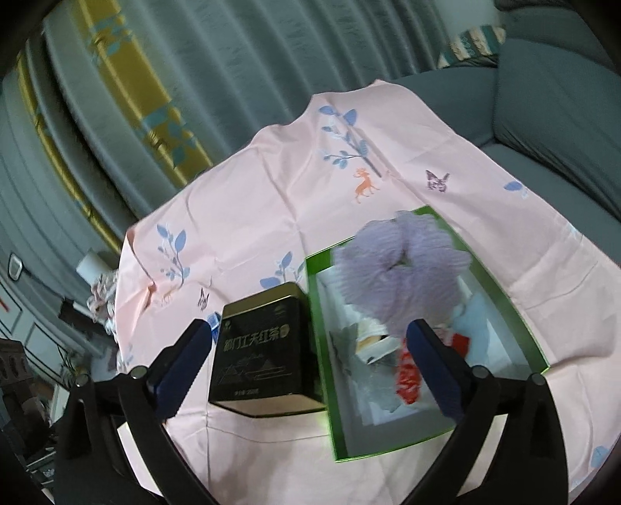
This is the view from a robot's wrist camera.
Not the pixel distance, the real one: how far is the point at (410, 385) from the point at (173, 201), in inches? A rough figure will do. ~28 inches
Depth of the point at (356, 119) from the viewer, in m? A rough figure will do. ~0.49 metres
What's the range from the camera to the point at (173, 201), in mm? ~603 millimetres
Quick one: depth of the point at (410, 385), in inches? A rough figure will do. ~6 inches
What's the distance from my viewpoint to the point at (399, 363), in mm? ~164 millimetres
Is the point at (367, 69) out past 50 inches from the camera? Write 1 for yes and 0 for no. 0
